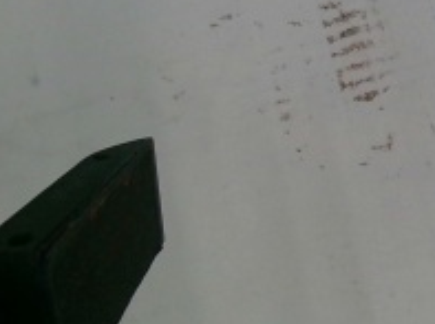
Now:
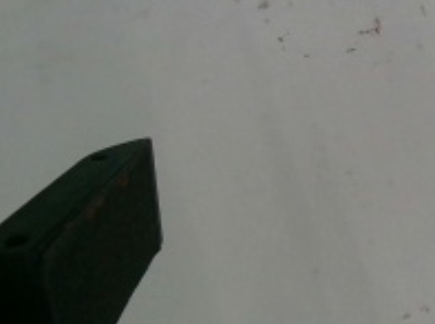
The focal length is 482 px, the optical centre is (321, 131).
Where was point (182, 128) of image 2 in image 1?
[201, 230]
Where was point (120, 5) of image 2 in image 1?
[154, 110]
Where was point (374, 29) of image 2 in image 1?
[386, 145]
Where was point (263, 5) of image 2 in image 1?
[285, 117]
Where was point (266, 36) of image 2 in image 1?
[285, 146]
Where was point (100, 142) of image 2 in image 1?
hidden
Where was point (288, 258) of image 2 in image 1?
out of view
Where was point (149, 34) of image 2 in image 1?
[178, 138]
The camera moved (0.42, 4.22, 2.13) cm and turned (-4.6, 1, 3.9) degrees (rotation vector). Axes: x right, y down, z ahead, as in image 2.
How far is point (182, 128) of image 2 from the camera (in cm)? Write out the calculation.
In image 1: (201, 230)
Lens distortion: small
With the camera's turn undone = (201, 230) rotated by (4.6, -1, -3.9) degrees = (199, 199)
Parallax in y = 199 − 128 = 71 px
Pixels from centre = 199 − 131 = 68 px
Depth = (focal length × move down − pixels from centre × move ahead) ÷ parallax = (482 × 4.22 − 68 × 2.13) ÷ 71 = (2034.04 − 144.84) ÷ 71 = 1889.2 ÷ 71 = 26.6 cm
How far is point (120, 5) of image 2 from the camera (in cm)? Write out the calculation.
In image 1: (154, 110)
Lens distortion: small
With the camera's turn undone = (154, 110) rotated by (4.6, -1, -3.9) degrees = (141, 83)
Parallax in y = 83 − 5 = 78 px
Pixels from centre = 83 − 131 = -48 px
Depth = (focal length × move down − pixels from centre × move ahead) ÷ parallax = (482 × 4.22 − (-48) × 2.13) ÷ 78 = (2034.04 − (-102.24)) ÷ 78 = 2136.28 ÷ 78 = 27.4 cm
